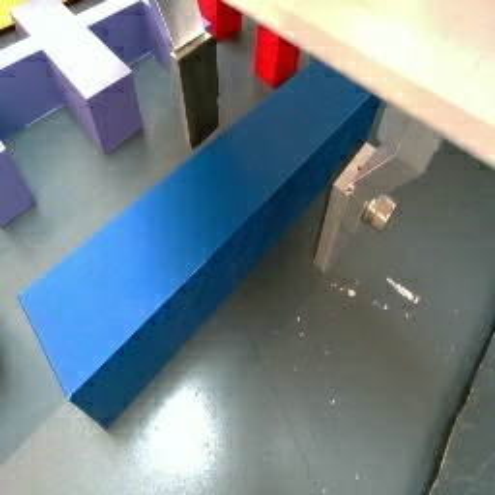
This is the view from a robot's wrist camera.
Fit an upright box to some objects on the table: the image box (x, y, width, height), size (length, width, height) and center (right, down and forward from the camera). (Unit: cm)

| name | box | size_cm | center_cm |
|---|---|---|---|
| blue rectangular block | [19, 64, 358, 363] | [18.4, 3.9, 3.7] | [-0.3, -1.6, 15.2] |

